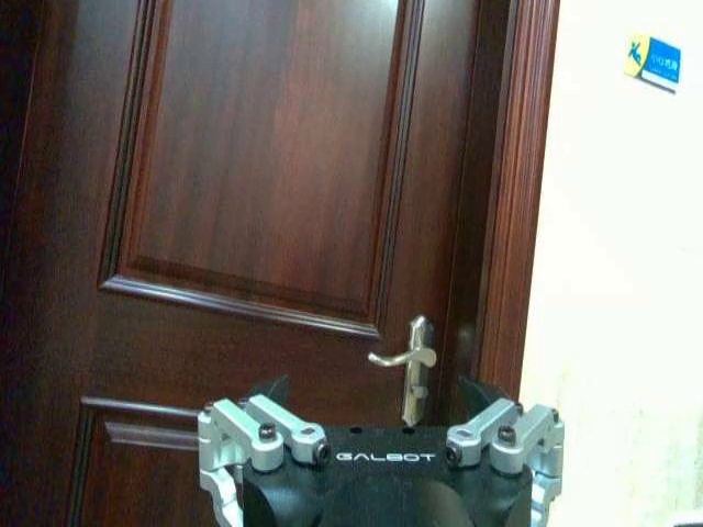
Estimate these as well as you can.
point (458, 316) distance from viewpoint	61 cm.
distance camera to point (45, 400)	51 cm.
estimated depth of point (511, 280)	55 cm.
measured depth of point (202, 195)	56 cm.
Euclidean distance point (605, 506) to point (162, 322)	76 cm.
